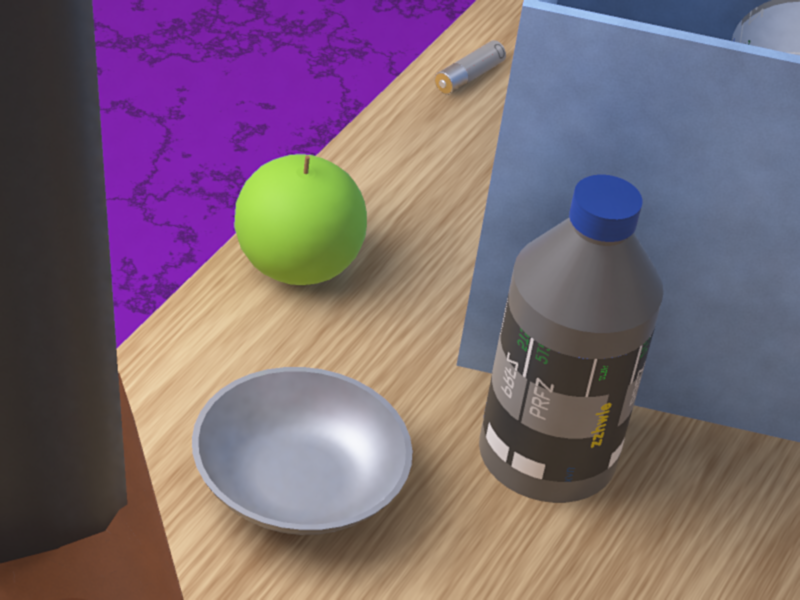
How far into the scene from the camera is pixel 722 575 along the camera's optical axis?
3.059 feet

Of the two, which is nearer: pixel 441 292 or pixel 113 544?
pixel 113 544

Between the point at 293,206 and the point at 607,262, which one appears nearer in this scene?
the point at 607,262

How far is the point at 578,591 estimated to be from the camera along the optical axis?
0.916m

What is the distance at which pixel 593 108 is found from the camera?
35.20 inches

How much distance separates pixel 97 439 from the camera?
23.65 inches

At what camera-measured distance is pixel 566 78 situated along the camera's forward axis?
88.6cm

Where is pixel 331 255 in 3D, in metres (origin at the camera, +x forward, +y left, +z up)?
(1.012, 0.035, 0.022)

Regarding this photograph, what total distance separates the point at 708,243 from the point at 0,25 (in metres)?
0.514

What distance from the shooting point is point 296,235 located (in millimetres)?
1003

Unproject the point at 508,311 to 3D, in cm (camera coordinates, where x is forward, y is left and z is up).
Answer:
(90.9, -4.9, -0.5)

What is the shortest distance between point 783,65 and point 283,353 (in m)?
0.296

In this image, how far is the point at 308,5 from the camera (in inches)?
108.10

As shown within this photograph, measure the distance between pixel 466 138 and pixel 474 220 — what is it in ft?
0.236

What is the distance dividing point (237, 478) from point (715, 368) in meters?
0.240

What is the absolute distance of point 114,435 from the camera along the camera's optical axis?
0.617m

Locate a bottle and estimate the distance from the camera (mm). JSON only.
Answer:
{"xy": [572, 348], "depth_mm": 886}

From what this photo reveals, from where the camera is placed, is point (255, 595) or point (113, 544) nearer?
point (113, 544)
